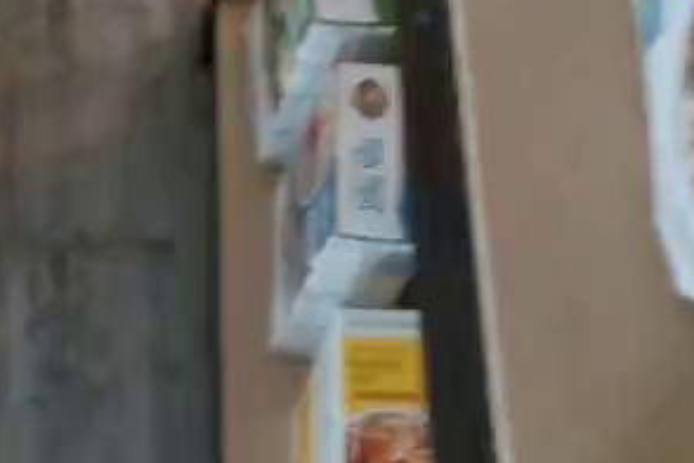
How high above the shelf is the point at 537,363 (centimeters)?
0.0 cm

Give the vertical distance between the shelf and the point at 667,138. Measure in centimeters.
2.1 cm

